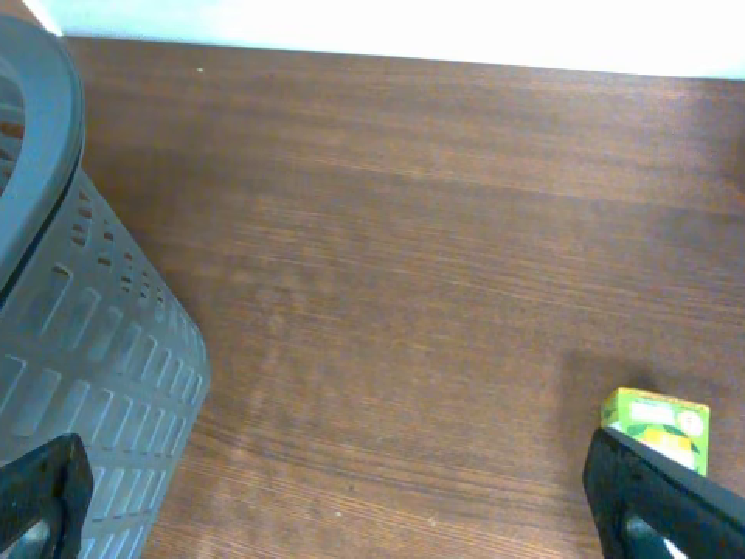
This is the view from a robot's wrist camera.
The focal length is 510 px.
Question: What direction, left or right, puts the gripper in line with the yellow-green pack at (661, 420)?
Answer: Right

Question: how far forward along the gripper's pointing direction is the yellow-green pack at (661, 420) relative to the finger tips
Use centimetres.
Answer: 17.7 cm

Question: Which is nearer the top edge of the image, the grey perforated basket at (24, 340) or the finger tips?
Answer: The grey perforated basket at (24, 340)

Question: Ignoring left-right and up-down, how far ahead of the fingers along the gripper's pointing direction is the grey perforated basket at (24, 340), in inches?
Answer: 3.1 in

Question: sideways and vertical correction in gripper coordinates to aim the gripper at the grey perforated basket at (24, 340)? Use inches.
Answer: 4.4 in to the left, 0.9 in down

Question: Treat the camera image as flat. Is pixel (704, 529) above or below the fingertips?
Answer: Below

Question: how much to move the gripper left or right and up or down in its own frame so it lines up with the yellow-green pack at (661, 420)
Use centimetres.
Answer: 20.5 cm to the right, 14.8 cm down

